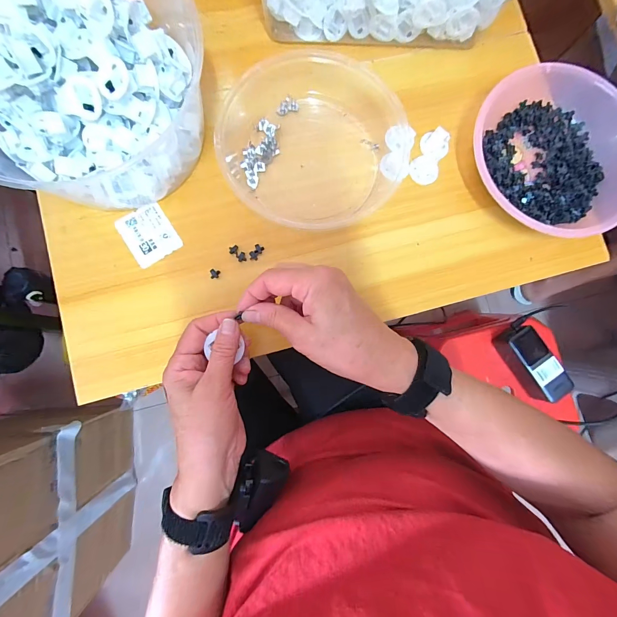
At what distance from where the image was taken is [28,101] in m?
0.291

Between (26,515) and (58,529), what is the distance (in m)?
0.091

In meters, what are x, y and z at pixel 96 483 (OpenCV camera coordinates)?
(-0.447, 0.368, 0.664)

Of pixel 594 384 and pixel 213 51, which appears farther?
pixel 594 384

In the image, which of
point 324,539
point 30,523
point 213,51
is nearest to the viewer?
point 324,539

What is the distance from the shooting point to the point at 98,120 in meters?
0.295

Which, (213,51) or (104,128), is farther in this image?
(213,51)

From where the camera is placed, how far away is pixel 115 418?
2.320ft

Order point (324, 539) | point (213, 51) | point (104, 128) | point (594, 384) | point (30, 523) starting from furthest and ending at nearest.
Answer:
point (594, 384)
point (30, 523)
point (213, 51)
point (104, 128)
point (324, 539)

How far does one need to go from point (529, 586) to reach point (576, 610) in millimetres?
20

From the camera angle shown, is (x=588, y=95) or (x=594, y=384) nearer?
(x=588, y=95)

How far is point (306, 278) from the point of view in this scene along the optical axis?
229mm

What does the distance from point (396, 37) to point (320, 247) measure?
0.879ft

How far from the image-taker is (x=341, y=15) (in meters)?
0.353

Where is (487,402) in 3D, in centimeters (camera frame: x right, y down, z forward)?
(13.3, 7.0, 23.4)

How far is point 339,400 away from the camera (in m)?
0.409

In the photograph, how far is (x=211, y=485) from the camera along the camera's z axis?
0.233 metres

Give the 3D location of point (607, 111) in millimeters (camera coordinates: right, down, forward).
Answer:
(339, -223, 356)

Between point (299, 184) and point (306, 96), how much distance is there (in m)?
0.104

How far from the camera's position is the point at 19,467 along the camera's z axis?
462 mm

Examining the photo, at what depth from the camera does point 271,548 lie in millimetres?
248

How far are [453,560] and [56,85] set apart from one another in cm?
48.8

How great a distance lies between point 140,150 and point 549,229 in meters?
0.428
